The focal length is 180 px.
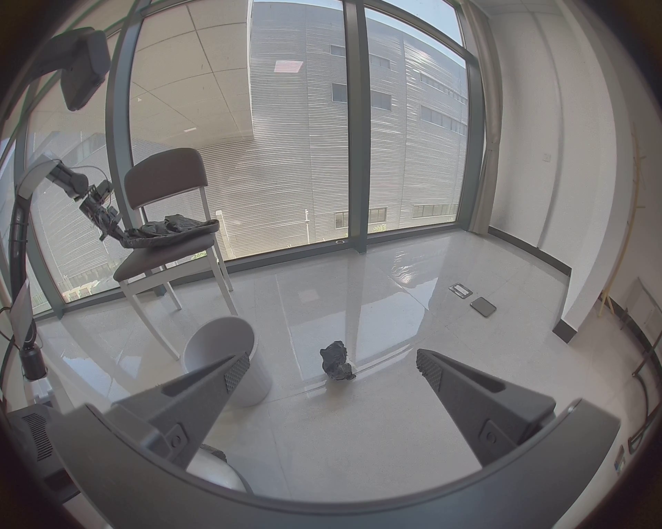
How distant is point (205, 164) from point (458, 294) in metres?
1.666

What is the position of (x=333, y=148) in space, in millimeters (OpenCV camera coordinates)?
(23, -788, 1085)

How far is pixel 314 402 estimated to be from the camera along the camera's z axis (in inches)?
18.86

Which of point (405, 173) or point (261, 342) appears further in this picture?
point (405, 173)

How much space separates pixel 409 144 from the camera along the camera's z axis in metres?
1.236

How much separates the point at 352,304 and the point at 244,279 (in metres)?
0.707

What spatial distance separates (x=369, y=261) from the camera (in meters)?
1.226

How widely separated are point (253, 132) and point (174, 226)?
2.460 feet

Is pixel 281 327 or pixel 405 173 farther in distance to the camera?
pixel 405 173

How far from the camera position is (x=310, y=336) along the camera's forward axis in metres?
0.711

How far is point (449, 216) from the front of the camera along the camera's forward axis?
182.9cm

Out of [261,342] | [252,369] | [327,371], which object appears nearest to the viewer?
[252,369]

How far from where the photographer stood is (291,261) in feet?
4.136

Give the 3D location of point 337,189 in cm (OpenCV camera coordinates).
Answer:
(4.9, -54.7, 123.3)

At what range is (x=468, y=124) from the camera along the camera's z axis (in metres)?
1.309

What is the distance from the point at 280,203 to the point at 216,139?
1.851 ft

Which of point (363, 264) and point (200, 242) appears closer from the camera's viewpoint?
point (200, 242)

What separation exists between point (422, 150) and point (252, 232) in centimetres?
157.5

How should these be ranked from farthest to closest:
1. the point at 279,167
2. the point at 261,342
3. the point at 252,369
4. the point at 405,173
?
the point at 405,173 → the point at 279,167 → the point at 261,342 → the point at 252,369

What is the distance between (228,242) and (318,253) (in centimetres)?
64.9

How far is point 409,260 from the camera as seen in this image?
1.229m

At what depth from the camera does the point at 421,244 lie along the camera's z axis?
146.4 centimetres

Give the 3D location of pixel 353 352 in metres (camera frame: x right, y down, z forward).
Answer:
(0.087, 0.340, 0.641)
